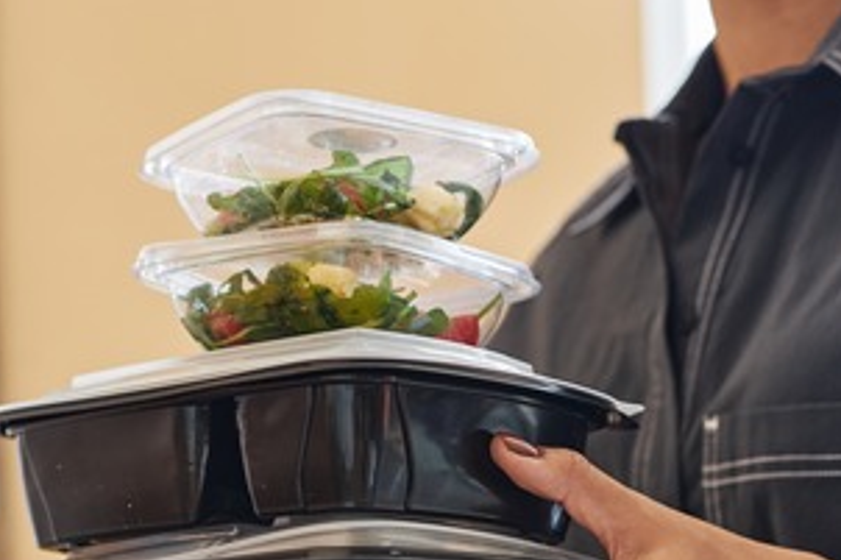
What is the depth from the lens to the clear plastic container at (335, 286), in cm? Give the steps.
Edge pixels: (143, 284), (537, 279)
Actual size parallel to the image plane ≈ 16.8 cm
Size in the image = √((537 - 143)² + (284 - 279)²) = 394 px
Focal length ≈ 2370 px
Depth = focal length × actual size / size in the image = 2370 × 16.8 / 394 = 101.1 cm
